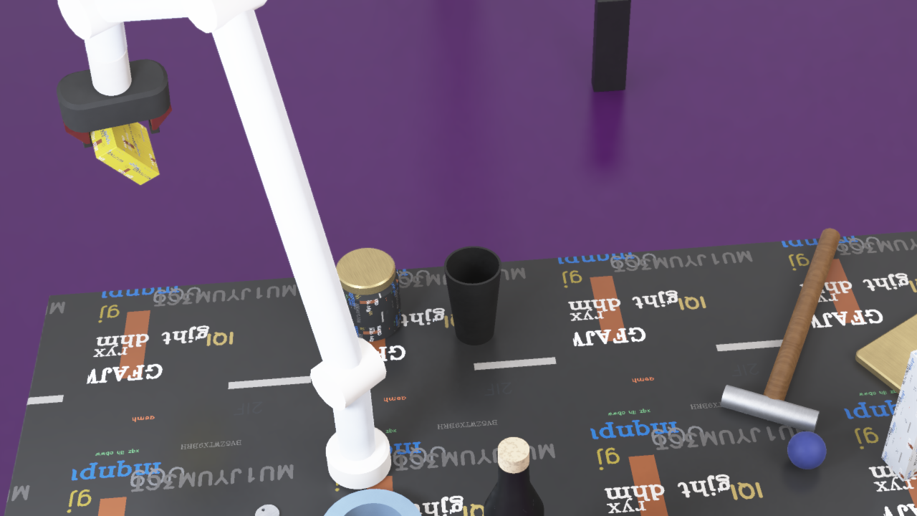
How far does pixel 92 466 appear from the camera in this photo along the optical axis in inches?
62.55

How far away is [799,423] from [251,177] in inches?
72.94

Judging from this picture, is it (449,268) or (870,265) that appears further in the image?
(870,265)

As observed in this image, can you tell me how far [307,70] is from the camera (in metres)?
3.483

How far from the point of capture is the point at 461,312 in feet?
5.488

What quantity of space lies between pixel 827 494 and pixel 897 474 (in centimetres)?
8.6

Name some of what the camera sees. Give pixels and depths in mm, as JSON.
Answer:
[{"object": "jar", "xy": [371, 292], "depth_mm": 1663}, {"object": "ball", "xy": [807, 450], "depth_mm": 1527}]

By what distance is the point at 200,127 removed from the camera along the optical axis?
3320mm

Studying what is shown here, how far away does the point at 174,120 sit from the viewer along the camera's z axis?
3.345m

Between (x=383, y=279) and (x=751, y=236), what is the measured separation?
1497 millimetres

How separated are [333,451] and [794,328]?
58.5 cm

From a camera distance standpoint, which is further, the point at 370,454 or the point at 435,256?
the point at 435,256

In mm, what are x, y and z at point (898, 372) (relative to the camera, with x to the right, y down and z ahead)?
(528, 137, 1643)

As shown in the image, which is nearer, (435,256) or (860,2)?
(435,256)

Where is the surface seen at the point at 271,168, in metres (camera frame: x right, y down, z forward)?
(-0.180, -0.086, 1.315)

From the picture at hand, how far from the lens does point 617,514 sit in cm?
151.6

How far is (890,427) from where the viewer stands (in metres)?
1.526

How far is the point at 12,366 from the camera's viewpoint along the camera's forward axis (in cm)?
274.9
